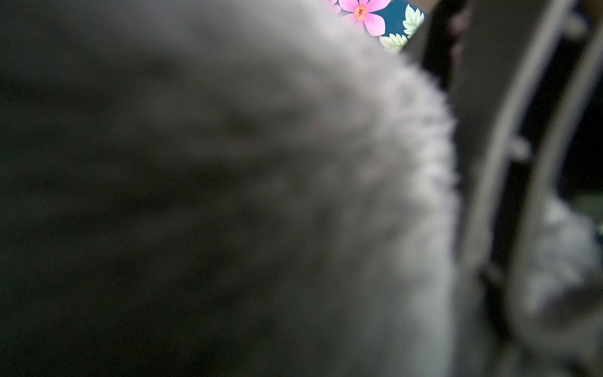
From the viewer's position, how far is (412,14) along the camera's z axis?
46.6cm
